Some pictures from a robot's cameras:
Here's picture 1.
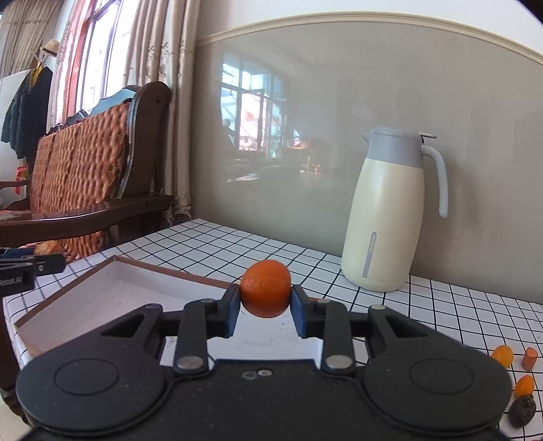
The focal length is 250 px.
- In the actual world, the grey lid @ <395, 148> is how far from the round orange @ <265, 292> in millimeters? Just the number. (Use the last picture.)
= 326
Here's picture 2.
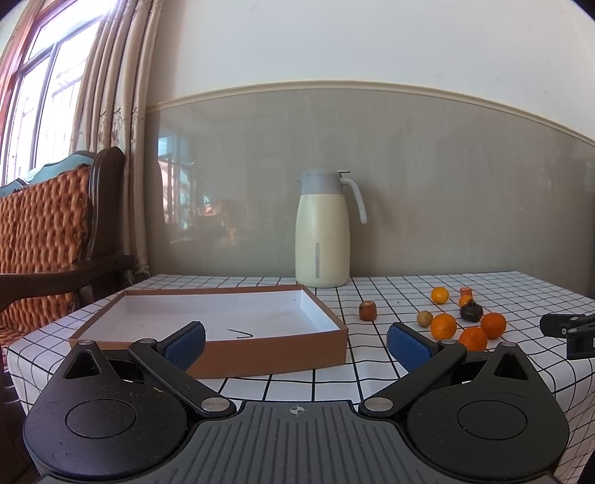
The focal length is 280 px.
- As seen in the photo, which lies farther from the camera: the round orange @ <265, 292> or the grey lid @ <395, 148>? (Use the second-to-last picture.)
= grey lid
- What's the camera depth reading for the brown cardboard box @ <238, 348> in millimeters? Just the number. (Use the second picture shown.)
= 276
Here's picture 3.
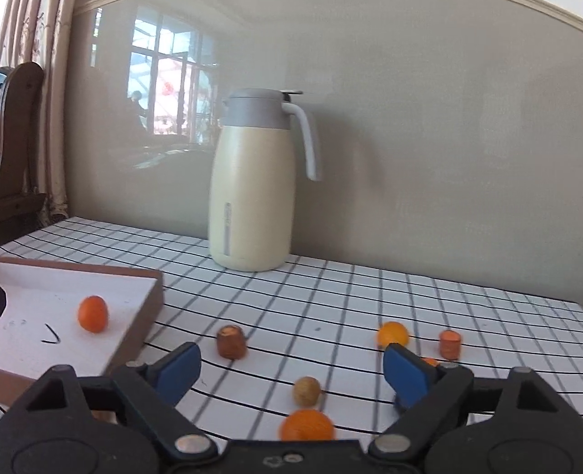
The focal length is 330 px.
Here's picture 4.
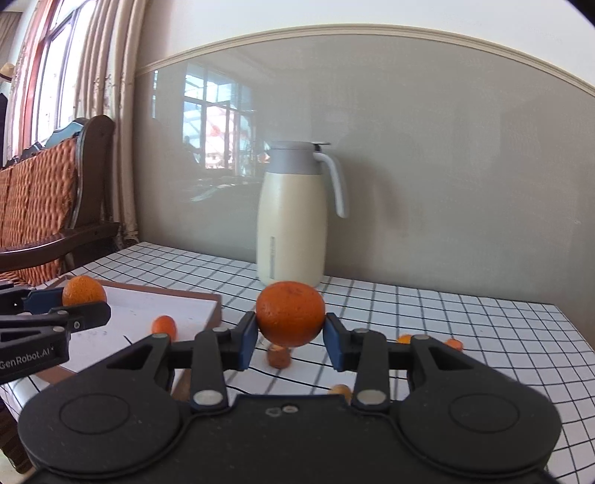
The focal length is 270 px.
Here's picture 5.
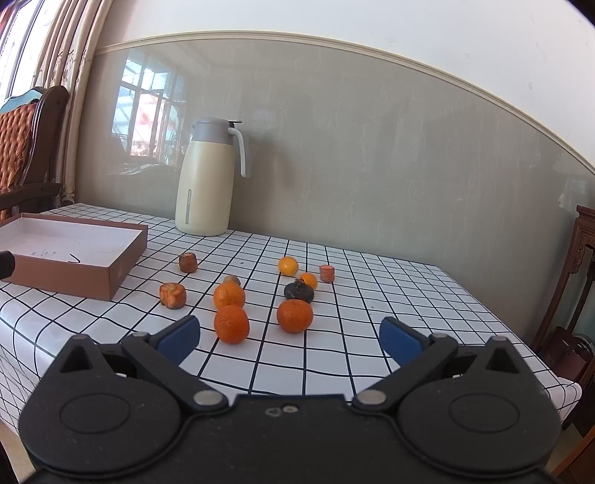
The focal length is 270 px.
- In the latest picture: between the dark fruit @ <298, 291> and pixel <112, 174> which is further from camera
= pixel <112, 174>
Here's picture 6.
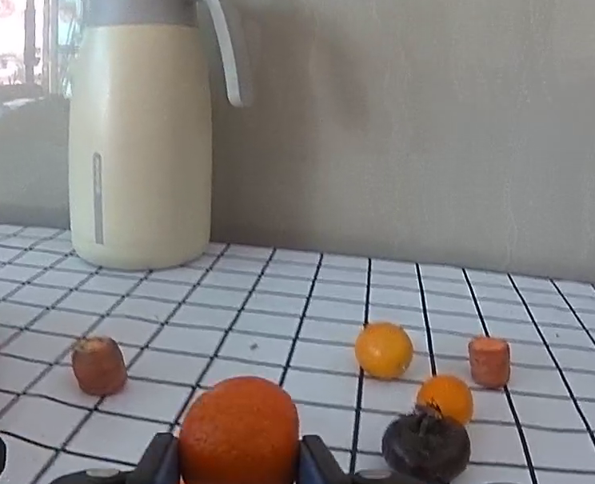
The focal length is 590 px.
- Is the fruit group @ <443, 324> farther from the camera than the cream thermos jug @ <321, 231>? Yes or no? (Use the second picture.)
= no
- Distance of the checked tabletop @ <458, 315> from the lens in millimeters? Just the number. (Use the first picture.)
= 315
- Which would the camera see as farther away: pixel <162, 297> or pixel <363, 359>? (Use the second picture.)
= pixel <162, 297>
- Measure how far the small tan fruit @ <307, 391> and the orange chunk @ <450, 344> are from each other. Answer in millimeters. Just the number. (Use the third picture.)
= 179
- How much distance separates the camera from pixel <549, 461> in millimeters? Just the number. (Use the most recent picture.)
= 282
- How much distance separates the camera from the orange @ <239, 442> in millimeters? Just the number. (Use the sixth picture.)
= 129
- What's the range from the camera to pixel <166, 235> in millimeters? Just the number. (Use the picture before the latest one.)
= 583
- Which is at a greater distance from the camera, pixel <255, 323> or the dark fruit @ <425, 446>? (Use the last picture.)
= pixel <255, 323>
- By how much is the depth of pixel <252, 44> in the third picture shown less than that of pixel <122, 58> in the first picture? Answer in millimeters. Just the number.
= 447
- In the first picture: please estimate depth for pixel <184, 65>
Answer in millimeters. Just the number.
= 591
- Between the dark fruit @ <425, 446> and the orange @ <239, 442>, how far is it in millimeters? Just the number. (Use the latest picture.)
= 154
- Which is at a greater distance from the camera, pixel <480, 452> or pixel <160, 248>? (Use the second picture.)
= pixel <160, 248>
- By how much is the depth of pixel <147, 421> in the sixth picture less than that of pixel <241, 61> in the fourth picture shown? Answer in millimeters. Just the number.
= 256
